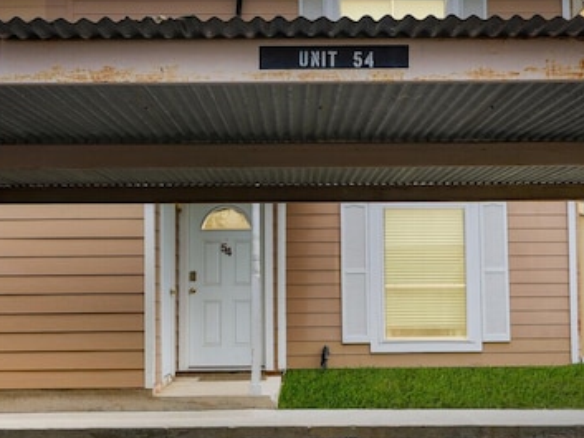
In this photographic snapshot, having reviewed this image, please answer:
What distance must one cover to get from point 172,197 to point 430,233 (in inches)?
209

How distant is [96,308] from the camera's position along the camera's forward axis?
9.75 meters

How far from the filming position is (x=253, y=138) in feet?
17.2

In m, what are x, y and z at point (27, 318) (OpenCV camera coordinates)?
(-3.42, 1.29, 9.83)

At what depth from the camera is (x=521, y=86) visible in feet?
13.1

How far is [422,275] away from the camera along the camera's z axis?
37.1 ft

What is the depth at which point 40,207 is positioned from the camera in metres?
10.0

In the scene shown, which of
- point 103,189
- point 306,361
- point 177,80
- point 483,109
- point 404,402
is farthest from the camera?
point 306,361

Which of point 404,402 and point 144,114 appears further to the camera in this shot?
point 404,402

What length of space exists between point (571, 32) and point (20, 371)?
327 inches

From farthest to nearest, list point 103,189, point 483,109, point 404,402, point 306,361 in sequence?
point 306,361 → point 404,402 → point 103,189 → point 483,109

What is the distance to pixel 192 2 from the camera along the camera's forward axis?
11004 millimetres

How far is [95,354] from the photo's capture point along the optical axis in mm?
9695

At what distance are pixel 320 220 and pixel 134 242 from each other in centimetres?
288

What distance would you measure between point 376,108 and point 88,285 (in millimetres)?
6334

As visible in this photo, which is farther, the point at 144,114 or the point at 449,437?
the point at 449,437

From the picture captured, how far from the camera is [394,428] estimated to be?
26.0ft

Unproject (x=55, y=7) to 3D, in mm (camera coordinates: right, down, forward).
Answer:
(-3357, -3004, 10996)

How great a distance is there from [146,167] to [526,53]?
111 inches

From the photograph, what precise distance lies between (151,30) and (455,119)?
6.72 feet

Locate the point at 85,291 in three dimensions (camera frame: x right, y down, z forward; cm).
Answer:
(-266, 94, 978)

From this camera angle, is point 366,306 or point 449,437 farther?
point 366,306

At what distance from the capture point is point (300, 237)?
11.3 meters
